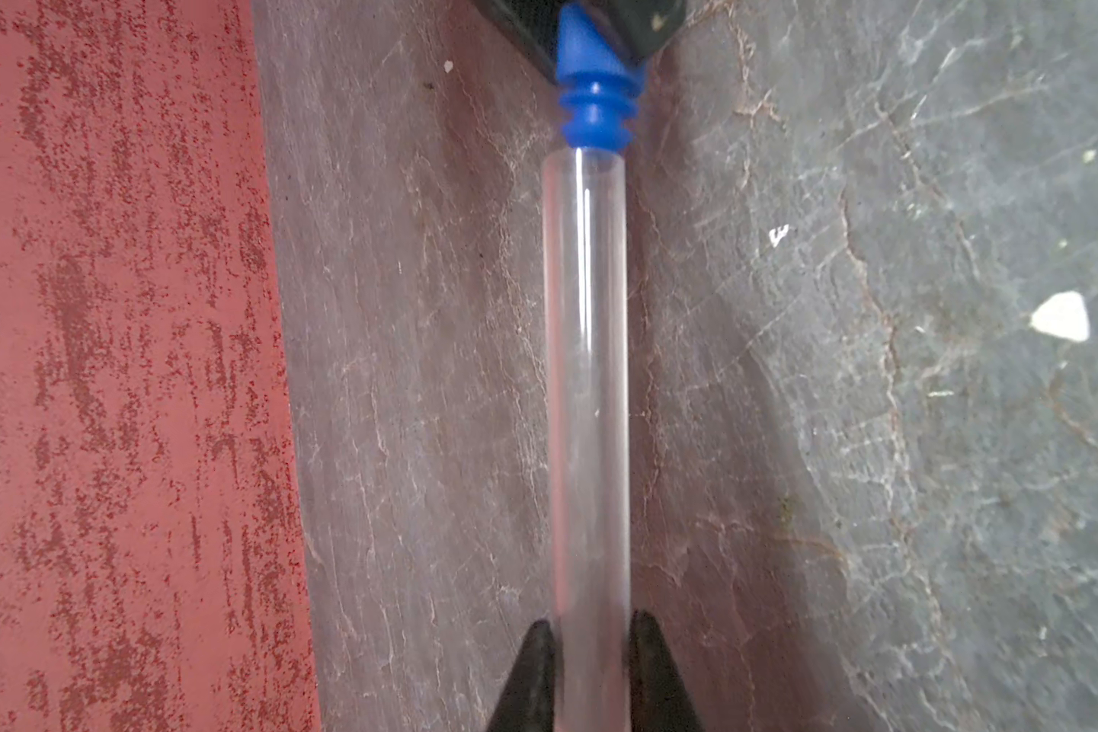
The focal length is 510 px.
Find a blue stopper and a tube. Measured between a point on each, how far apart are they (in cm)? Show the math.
Blue stopper: pixel (600, 83), depth ≈ 8.7 cm
Tube: pixel (585, 283), depth ≈ 8.9 cm
Difference in the image plane ≈ 3.2 cm
Depth difference = 8.9 - 8.7 = 0.2 cm
Total distance = √(difference in the image plane² + depth difference²) = √(3.2² + 0.2²) = 3.2 cm
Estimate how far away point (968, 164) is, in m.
0.107
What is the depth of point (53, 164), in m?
0.360
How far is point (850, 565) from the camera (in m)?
0.126
